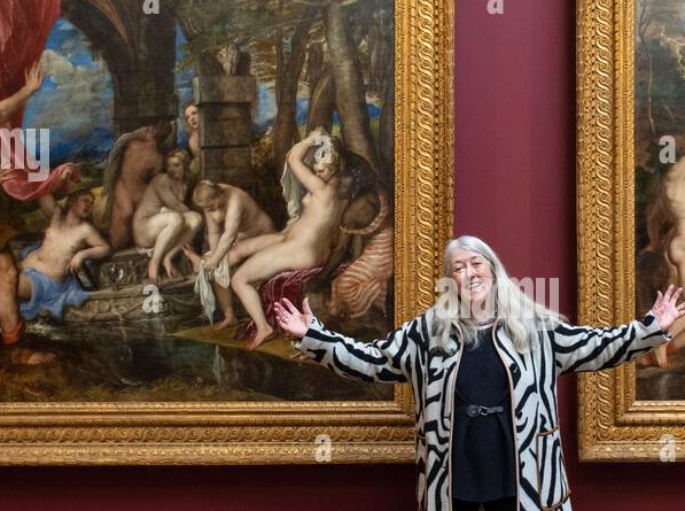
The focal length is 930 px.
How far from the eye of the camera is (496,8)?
173 inches

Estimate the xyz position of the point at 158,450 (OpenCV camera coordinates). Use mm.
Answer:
(-816, 885, 4327)

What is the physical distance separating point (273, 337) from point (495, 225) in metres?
1.14

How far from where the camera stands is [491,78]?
14.4 ft

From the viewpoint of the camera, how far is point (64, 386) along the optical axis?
4.44 m

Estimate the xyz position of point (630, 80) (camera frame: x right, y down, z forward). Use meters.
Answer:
(1.30, -0.79, 4.17)

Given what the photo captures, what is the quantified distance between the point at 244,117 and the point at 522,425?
1.93 meters

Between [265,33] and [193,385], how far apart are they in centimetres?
162

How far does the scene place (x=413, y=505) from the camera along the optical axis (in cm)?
424

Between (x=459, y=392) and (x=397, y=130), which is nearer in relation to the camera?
(x=459, y=392)

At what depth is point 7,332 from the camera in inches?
176

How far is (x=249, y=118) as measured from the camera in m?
4.44

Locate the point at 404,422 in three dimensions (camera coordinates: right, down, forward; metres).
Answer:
(0.28, 0.75, 4.19)

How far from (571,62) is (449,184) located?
0.82 metres

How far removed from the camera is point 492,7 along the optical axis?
4408mm

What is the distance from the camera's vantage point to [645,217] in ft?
13.6

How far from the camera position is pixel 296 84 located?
4.42 m

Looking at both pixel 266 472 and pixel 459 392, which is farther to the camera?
pixel 266 472

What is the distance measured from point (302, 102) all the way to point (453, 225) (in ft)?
2.88

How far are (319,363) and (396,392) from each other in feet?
1.34
